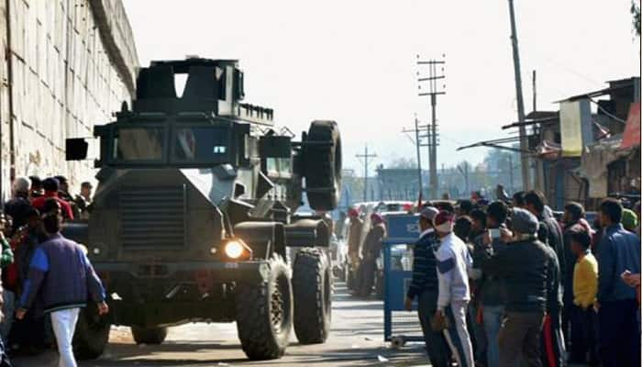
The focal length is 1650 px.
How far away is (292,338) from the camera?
929 inches

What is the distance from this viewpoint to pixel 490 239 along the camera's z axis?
16.3 meters

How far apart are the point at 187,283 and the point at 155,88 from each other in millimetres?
3383

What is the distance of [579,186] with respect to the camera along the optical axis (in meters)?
42.6

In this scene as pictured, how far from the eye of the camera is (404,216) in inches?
844

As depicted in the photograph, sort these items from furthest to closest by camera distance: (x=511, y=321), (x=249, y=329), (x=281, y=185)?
(x=281, y=185) → (x=249, y=329) → (x=511, y=321)

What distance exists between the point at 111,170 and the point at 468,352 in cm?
649

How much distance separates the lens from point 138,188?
774 inches

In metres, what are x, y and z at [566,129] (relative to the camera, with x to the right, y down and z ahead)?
(5.83, -1.27, 39.12)

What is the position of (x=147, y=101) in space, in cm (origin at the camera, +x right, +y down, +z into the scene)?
(-226, -107, 2141)

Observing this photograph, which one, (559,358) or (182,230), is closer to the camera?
(559,358)

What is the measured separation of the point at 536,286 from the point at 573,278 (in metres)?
3.01

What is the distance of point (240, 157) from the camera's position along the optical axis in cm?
2091

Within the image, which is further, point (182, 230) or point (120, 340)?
point (120, 340)

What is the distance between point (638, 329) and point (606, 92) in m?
23.4

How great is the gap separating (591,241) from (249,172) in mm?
5356

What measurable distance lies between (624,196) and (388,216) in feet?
10.00

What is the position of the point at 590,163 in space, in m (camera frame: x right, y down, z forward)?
(5.55, -0.41, 33.97)

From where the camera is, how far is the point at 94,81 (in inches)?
1513

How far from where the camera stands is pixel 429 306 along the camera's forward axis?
16094 millimetres

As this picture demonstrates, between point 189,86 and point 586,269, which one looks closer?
point 586,269

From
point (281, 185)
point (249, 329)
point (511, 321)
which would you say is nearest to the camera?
point (511, 321)

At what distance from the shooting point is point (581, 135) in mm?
38062
